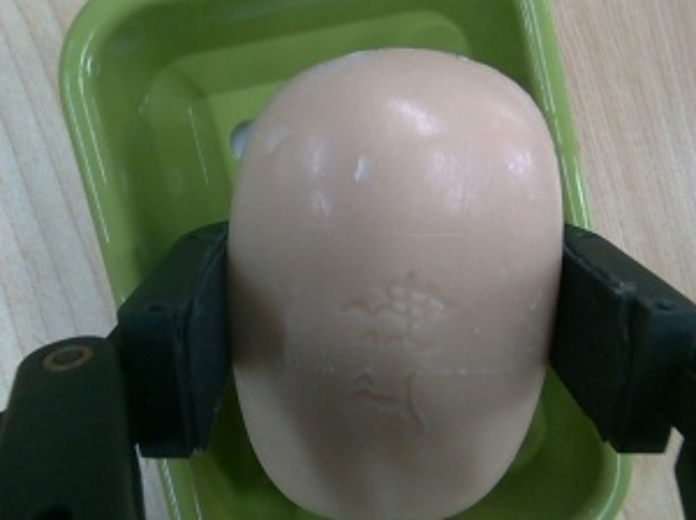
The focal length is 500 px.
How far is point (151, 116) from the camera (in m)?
0.11
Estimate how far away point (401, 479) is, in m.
0.08
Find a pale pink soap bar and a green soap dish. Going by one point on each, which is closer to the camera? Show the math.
Pale pink soap bar: at (396, 218), depth ≈ 7.1 cm
Green soap dish: at (190, 40), depth ≈ 10.4 cm
Compare the depths: 7.1 < 10.4
Closer: pale pink soap bar
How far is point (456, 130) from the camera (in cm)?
7.2
